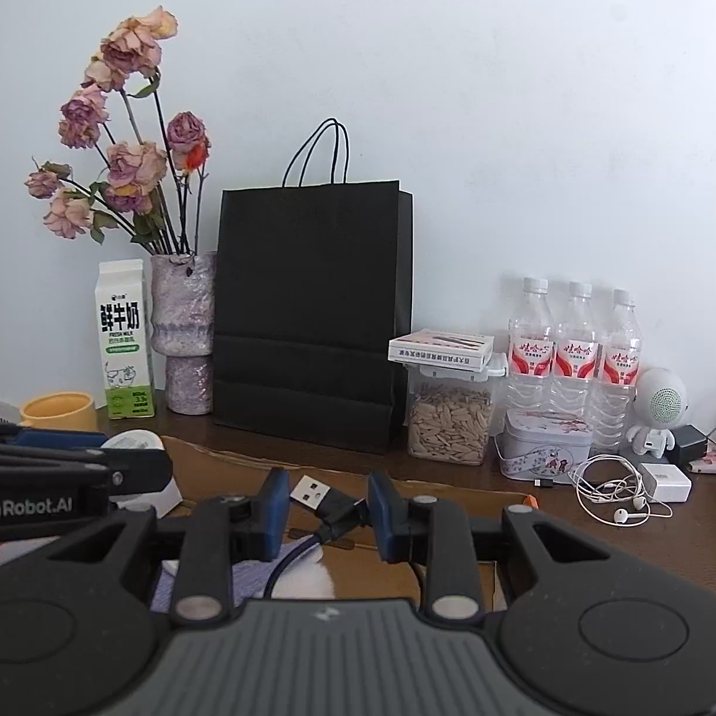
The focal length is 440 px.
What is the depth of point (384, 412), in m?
0.522
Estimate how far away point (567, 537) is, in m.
0.074
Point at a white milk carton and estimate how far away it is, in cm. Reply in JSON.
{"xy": [120, 287], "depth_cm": 56.5}
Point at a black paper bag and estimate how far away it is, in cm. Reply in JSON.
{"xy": [313, 263], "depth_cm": 52.1}
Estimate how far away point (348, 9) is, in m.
0.508
